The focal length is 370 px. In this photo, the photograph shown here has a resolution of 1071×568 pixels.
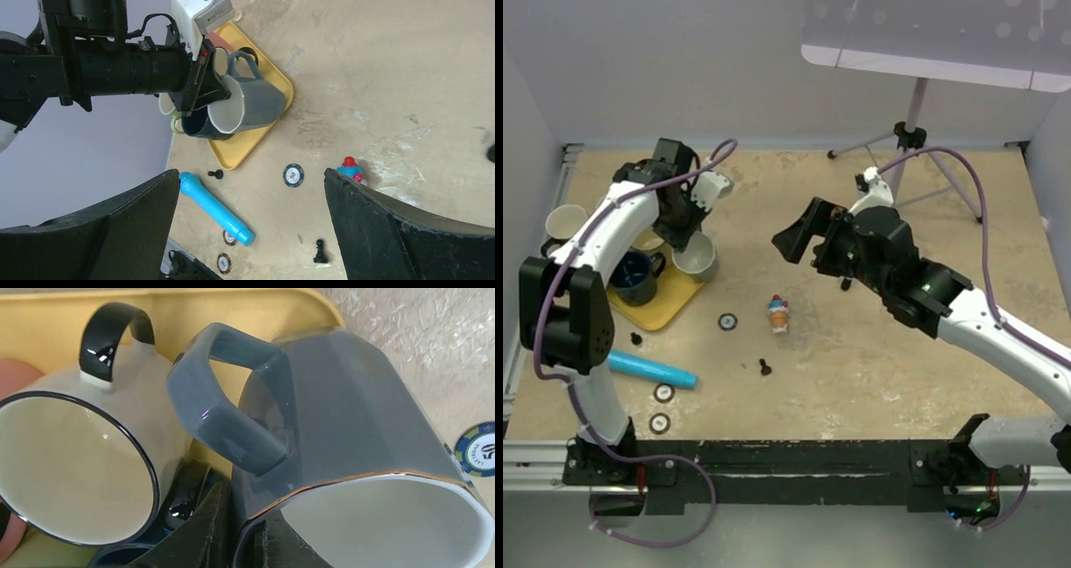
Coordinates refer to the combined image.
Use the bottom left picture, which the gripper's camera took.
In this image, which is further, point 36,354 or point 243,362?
point 36,354

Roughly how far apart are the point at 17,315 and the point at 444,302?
252 mm

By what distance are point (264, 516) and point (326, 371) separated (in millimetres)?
57

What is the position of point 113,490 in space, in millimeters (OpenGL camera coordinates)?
(-82, -38, -232)

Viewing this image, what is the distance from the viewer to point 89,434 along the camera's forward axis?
242 millimetres

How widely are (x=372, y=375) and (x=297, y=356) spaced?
29 mm

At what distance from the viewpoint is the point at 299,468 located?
9.9 cm

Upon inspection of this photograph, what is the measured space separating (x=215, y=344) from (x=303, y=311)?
101 mm

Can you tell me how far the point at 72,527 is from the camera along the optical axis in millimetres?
207

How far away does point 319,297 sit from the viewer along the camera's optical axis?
19.3 centimetres

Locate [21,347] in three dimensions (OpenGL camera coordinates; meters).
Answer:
(-0.146, 0.052, -0.245)

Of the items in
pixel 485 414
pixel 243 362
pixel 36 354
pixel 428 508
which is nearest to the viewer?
pixel 428 508

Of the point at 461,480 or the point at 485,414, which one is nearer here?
the point at 461,480

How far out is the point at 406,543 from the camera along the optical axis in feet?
0.42

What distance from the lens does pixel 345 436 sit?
10.3cm

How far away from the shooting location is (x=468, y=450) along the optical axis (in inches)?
8.99

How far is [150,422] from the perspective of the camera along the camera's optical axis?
0.18 m
